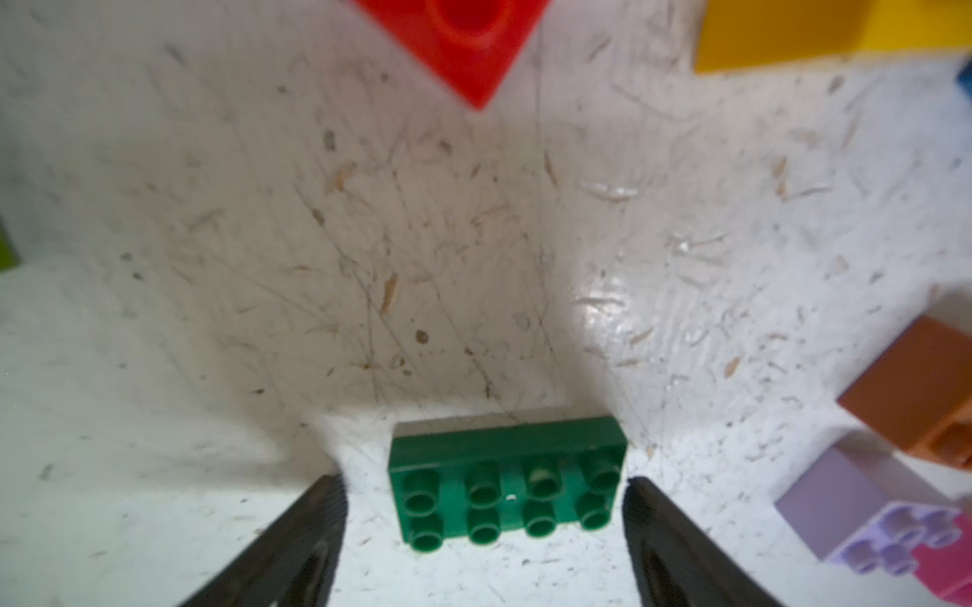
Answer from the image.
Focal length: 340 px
How far left/right must the TCP travel to sit in line with the green brick at x=477, y=483, in mm?
Left by 2 millimetres.
As seen by the hand camera, should the hand move up or down to line up on the green brick at x=477, y=483?
Up.
Quick one: depth of the green brick at x=477, y=483, in mm?
About 85 millimetres.
